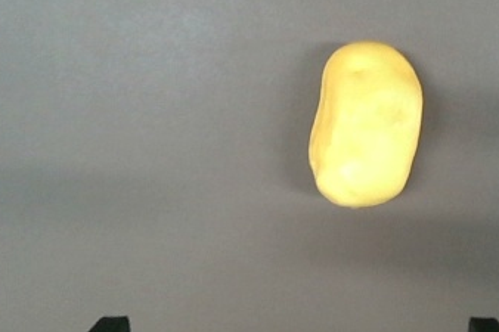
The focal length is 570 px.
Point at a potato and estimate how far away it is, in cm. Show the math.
Pixel: (366, 129)
Edge pixels: (350, 207), (383, 44)
Span in the image = √((383 − 350)² + (207 − 44)²) = 166 px
Real span ≈ 8.7 cm
Depth = focal length × real span / span in the image = 570 × 8.7 / 166 = 29.9 cm
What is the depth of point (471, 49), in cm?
33.2
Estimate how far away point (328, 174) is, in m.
0.293
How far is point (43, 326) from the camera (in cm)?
35.5
